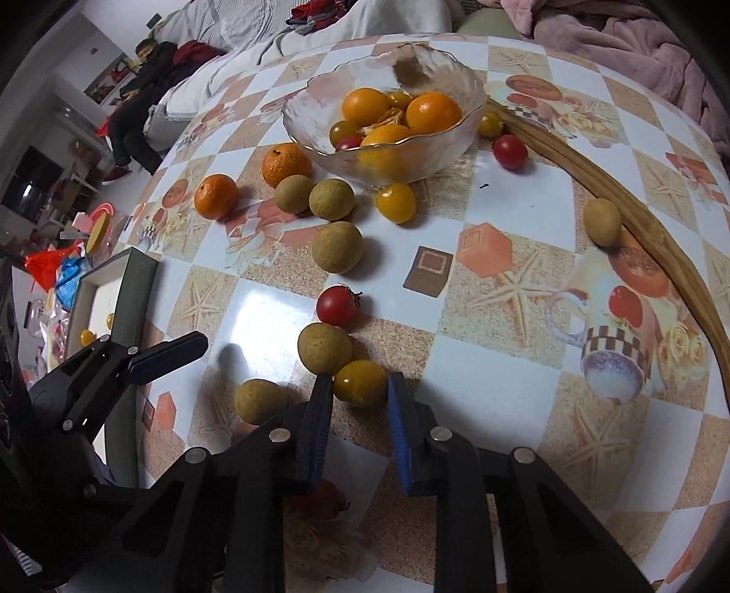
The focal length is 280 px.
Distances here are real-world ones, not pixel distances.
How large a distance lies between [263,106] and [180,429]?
342mm

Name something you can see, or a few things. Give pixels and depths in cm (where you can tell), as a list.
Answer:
- yellow tomato (359,383): 11.3 cm
- red tomato (338,304): 13.1 cm
- curved wooden stick (639,228)
- tan fruit (602,222)

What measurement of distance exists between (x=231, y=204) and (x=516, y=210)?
0.200m

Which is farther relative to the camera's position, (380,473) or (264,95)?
(264,95)

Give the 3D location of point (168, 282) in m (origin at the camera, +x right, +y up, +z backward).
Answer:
(-0.172, 0.026, -0.210)

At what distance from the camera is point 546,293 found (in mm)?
115

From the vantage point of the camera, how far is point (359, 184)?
167 mm

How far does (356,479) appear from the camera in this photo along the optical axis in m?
0.120

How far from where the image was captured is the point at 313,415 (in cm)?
8.9

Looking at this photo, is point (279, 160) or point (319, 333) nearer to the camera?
point (319, 333)

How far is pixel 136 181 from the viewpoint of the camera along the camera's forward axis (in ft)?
5.756

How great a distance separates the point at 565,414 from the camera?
0.097 meters

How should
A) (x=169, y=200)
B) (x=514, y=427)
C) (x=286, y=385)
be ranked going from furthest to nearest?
(x=169, y=200)
(x=286, y=385)
(x=514, y=427)

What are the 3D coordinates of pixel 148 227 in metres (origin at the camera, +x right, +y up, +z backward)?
(-0.256, 0.102, -0.260)

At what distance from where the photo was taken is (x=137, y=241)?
263 millimetres

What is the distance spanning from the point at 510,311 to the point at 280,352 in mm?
122

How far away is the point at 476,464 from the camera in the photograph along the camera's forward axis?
0.063 metres

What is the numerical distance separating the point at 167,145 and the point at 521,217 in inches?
85.86
